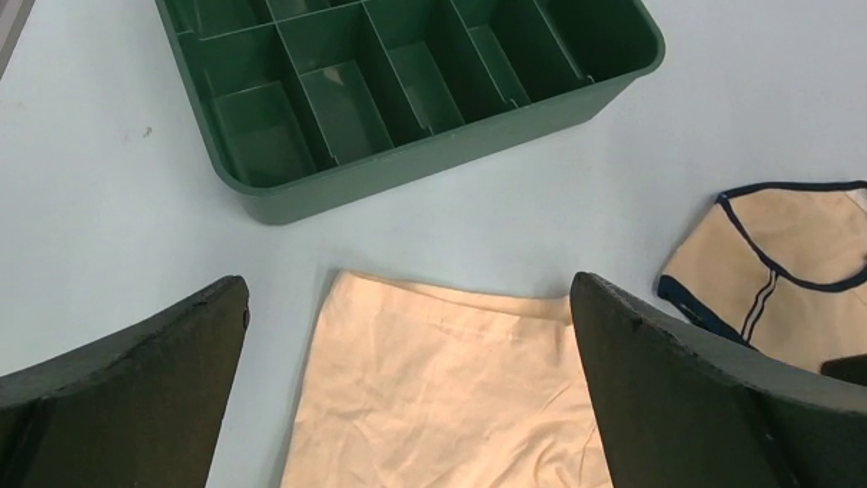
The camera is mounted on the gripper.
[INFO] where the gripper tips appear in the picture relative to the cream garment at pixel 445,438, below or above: Above.
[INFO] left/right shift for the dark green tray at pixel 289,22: Left 0.075 m.
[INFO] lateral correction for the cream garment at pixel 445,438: Right.
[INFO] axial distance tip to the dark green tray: 0.245 m.
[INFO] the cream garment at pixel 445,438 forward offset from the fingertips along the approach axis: 0.033 m.
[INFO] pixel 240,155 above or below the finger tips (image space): Above.
